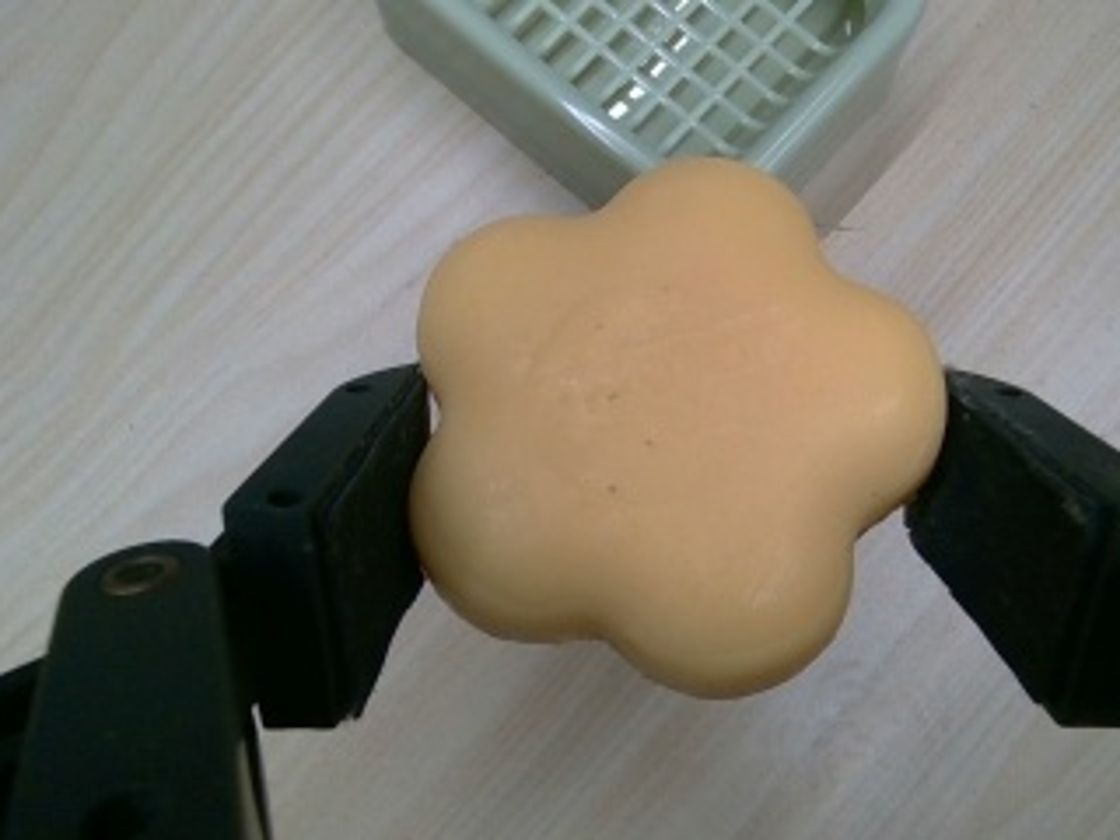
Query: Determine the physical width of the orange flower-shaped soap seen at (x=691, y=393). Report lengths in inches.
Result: It measures about 2.2 inches.
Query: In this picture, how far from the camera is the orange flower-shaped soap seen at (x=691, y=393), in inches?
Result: I'd estimate 3.2 inches.
